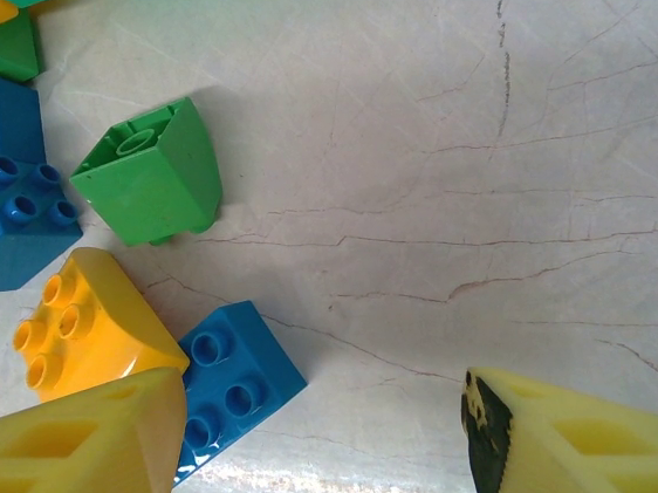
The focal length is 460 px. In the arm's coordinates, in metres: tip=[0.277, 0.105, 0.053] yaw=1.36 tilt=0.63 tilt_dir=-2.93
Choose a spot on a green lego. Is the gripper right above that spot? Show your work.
Green lego: pixel (150, 175)
Where the gripper would land: (364, 354)
Error right in the image ≈ -0.053 m
Error up in the image ≈ 0.051 m
Image right, in the arm's axes = (cos(yaw), sin(yaw)) = (cos(1.36), sin(1.36)) = (0.209, 0.978)
Image up, in the arm's axes = (-sin(yaw), cos(yaw)) = (-0.978, 0.209)
Move = error right · image right + error up · image up = -0.053 · (0.209, 0.978) + 0.051 · (-0.978, 0.209) = (-0.061, -0.041) m
Goal = tip + move = (0.277, 0.105) + (-0.061, -0.041) = (0.216, 0.064) m
Length of the move = √((-0.061)² + (-0.041)²) = 0.073 m
Lined up (within 0.02 m)? 0.073 ≥ 0.02, so no
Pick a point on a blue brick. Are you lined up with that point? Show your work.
Blue brick: pixel (9, 216)
Where the gripper would land: (364, 354)
Error right in the image ≈ -0.106 m
Error up in the image ≈ 0.042 m
Image right, in the arm's axes = (cos(yaw), sin(yaw)) = (cos(1.36), sin(1.36)) = (0.209, 0.978)
Image up, in the arm's axes = (-sin(yaw), cos(yaw)) = (-0.978, 0.209)
Move = error right · image right + error up · image up = -0.106 · (0.209, 0.978) + 0.042 · (-0.978, 0.209) = (-0.063, -0.095) m
Goal = tip + move = (0.277, 0.105) + (-0.063, -0.095) = (0.214, 0.010) m
Length of the move = √((-0.063)² + (-0.095)²) = 0.114 m
Lined up (within 0.02 m)? 0.114 ≥ 0.02, so no
